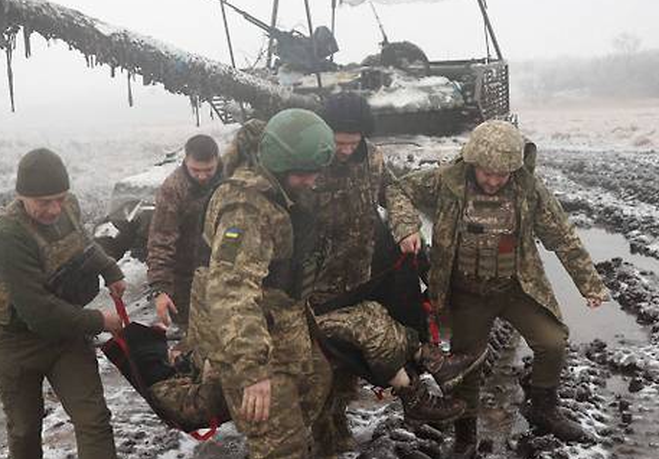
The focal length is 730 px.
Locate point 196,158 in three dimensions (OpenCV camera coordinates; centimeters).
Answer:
(-84, -45, 456)

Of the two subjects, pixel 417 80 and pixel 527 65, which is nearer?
pixel 417 80

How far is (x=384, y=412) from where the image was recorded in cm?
444

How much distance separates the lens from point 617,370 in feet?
15.9

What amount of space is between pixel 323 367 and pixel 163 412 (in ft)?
2.44

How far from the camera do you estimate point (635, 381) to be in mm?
4556

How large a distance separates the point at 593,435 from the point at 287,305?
1963 mm

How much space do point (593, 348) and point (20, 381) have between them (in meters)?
3.82

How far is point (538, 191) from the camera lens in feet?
12.7

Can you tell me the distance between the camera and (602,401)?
438 centimetres

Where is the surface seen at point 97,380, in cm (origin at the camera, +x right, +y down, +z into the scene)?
(-104, 68, 325)

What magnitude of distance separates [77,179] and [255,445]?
14.1 meters

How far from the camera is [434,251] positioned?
3.94 meters

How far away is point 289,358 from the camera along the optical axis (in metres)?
3.08

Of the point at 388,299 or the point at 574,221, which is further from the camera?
the point at 574,221

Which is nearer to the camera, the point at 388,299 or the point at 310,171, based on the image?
the point at 310,171

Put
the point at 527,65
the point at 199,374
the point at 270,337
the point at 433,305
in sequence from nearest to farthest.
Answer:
1. the point at 270,337
2. the point at 199,374
3. the point at 433,305
4. the point at 527,65

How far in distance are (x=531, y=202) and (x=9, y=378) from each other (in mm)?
2663

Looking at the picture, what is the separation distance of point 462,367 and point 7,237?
220 cm

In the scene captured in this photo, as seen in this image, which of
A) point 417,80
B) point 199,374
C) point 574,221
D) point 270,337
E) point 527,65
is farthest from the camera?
point 527,65

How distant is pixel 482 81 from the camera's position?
846 centimetres

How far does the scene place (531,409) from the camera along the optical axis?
402 centimetres

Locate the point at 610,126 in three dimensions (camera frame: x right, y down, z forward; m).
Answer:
(10.45, -3.84, 27.51)
